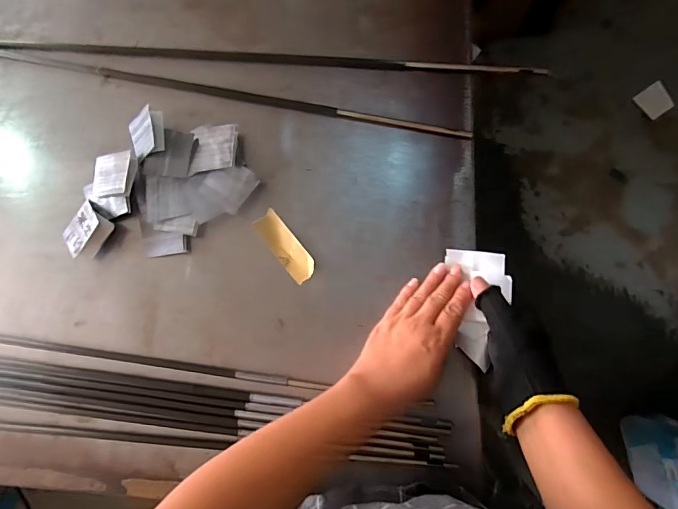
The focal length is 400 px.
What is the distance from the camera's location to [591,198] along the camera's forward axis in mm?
1258

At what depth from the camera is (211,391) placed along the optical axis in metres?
0.440

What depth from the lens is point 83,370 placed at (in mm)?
463

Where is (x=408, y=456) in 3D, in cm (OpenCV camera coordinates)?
(7.1, 20.8, 41.0)

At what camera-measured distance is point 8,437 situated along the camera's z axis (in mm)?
460

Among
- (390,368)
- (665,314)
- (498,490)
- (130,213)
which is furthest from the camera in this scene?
(665,314)

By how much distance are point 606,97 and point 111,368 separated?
1.624 metres

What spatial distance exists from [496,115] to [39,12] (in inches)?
51.45

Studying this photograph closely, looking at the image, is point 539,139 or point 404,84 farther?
point 539,139

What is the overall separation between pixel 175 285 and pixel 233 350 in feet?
0.341

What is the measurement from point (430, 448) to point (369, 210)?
26.2 centimetres

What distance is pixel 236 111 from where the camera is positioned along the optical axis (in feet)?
1.597

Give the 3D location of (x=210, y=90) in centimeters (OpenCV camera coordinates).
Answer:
(-16.1, -20.5, 49.5)

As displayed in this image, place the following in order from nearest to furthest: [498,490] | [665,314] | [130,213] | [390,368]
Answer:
[390,368]
[498,490]
[130,213]
[665,314]

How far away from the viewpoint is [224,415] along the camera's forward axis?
434mm

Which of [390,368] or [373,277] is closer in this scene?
[390,368]

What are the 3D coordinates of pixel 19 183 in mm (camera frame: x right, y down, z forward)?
(-406, -90, 497)

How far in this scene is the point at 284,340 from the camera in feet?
1.457

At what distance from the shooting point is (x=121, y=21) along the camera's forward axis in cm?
50.6

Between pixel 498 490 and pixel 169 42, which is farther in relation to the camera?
pixel 169 42

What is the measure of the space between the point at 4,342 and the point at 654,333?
157.6cm

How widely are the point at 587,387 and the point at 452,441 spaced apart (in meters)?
1.108

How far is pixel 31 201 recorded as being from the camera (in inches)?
19.30
